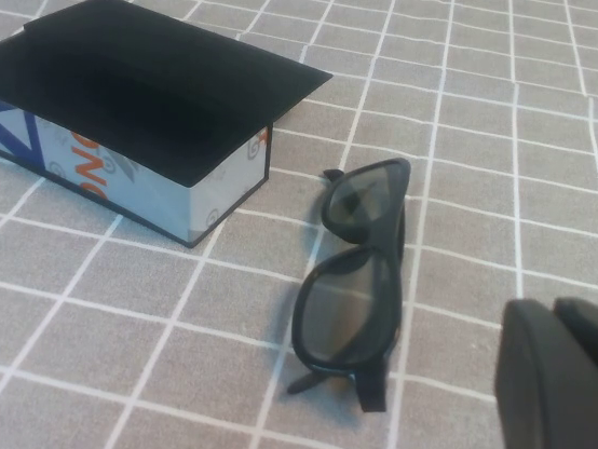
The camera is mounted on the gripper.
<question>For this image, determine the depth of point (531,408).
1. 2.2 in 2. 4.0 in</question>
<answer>2.</answer>
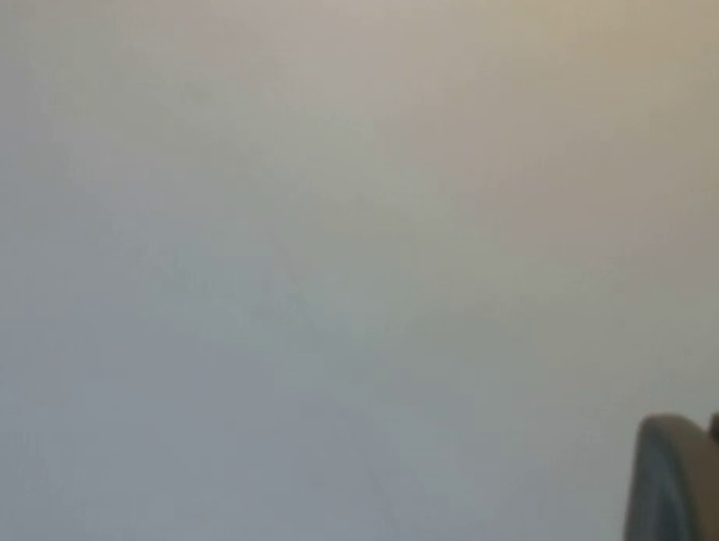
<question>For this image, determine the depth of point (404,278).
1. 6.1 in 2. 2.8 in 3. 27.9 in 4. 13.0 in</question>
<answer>3.</answer>
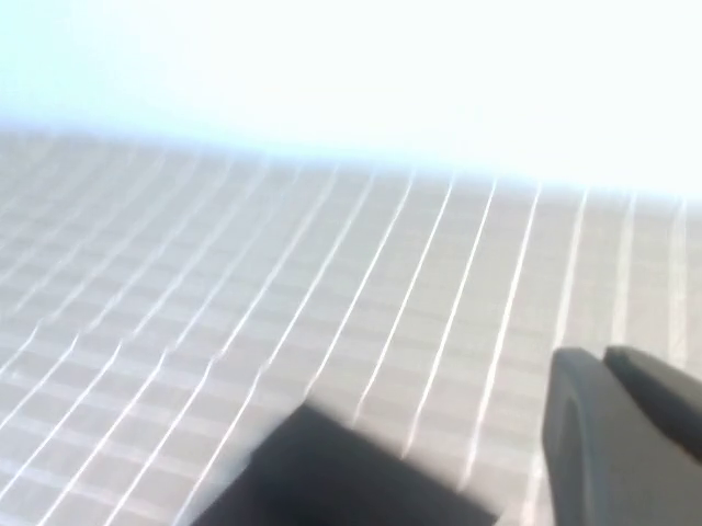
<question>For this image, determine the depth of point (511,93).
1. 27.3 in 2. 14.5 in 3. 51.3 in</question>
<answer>1.</answer>
